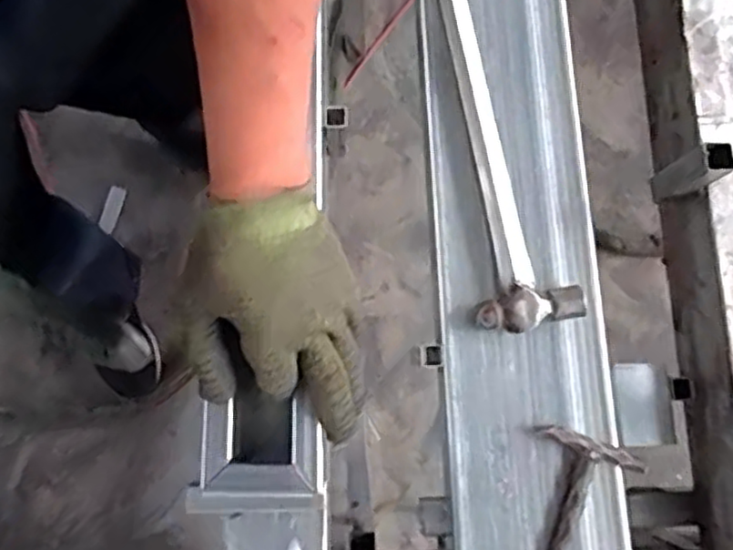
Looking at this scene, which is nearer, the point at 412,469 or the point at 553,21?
the point at 553,21

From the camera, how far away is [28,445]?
1288mm

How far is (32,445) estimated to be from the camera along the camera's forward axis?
128.5cm

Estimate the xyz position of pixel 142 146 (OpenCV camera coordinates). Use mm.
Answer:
(-452, -262, 1394)

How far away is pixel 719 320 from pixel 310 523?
378mm

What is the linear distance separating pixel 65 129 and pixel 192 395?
57.4cm

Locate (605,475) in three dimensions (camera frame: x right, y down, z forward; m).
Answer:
(0.203, 0.167, 0.618)

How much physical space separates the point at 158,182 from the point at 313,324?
104.9 cm

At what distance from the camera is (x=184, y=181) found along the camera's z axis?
4.618ft

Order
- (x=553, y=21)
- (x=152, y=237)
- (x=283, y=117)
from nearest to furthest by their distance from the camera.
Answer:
1. (x=283, y=117)
2. (x=553, y=21)
3. (x=152, y=237)

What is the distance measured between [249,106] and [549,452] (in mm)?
406

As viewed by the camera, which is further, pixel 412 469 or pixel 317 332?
pixel 412 469

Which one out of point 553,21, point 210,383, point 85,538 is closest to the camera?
point 210,383

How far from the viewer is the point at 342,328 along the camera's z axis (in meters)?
0.47

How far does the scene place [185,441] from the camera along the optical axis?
4.288 ft

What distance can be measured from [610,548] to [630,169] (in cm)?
93.2

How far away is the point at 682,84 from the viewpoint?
64.4cm

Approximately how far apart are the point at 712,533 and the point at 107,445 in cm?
101.4

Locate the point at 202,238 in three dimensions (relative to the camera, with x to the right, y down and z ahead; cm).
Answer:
(-10.4, -2.4, 44.4)

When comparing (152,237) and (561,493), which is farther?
(152,237)

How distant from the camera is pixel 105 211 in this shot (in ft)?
4.44

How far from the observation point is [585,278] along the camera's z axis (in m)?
0.64

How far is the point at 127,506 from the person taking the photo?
1.27 meters
